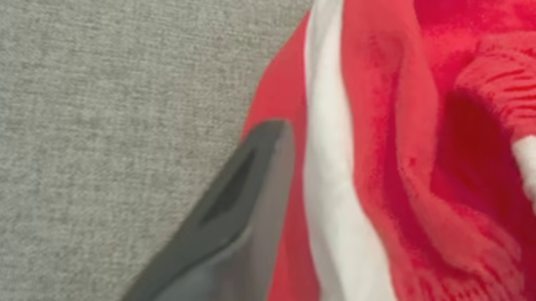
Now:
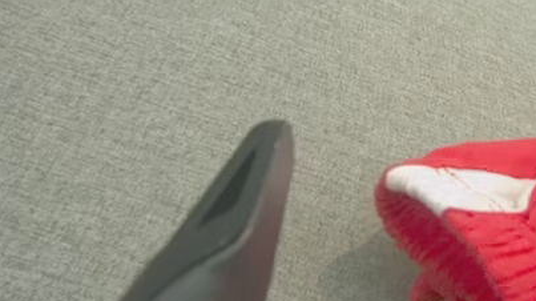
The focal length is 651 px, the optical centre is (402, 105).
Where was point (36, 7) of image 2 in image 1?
out of view
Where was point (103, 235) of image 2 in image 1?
out of view
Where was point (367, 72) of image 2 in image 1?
out of view
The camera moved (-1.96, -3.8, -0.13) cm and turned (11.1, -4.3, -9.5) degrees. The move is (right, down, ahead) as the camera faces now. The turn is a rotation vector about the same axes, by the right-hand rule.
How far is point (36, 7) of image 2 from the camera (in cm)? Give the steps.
Match in image 1: out of view, so can't triangulate
Depth by eye ≈ 21.1 cm
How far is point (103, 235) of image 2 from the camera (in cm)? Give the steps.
Match in image 1: out of view, so can't triangulate
Depth by eye ≈ 16.6 cm
